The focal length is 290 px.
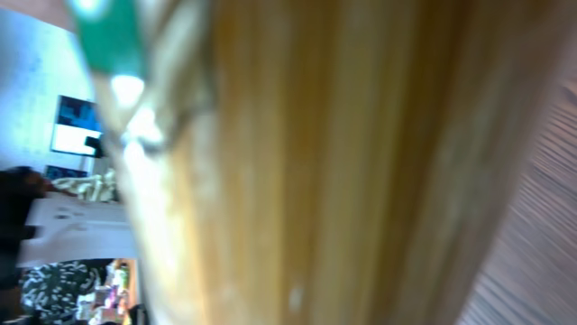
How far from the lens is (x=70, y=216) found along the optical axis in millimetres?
294

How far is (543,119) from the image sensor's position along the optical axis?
10.54 inches

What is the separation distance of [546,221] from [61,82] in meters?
3.196

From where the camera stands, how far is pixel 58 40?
2432 mm

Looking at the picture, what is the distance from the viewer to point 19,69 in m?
2.373

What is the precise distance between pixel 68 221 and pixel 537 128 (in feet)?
1.521

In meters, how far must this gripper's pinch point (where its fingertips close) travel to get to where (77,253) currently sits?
0.314

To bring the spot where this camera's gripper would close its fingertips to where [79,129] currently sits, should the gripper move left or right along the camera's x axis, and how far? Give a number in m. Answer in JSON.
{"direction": "left", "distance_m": 1.798}

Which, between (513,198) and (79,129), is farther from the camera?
(79,129)

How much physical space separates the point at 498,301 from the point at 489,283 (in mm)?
16

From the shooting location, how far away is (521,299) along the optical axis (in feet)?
0.843

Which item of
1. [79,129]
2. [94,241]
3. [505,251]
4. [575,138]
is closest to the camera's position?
[575,138]

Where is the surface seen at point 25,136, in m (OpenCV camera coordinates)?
(-2.218, -0.207, 2.467)

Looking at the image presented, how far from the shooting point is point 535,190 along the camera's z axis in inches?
10.37

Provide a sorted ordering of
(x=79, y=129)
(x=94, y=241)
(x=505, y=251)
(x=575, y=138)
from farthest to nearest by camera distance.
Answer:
(x=79, y=129) → (x=94, y=241) → (x=505, y=251) → (x=575, y=138)

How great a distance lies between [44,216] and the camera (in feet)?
0.913

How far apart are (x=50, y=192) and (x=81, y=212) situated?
0.038 m

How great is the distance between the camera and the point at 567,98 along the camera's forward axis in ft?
0.843

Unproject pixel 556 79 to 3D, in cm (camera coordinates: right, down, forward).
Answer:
(24.8, -7.4, 26.5)

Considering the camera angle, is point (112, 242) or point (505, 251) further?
point (112, 242)

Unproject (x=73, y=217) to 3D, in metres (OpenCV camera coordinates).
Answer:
(-0.216, 0.057, 0.295)

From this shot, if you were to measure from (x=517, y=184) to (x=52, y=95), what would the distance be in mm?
3189

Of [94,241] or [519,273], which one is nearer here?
[519,273]

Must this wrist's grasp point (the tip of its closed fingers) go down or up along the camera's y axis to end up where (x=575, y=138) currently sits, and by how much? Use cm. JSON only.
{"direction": "up", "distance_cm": 5.4}

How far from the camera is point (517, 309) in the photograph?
258mm

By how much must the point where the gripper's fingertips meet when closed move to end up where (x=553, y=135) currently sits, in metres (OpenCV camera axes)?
(0.240, -0.057, 0.165)

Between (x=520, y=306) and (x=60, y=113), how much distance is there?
3.120 m
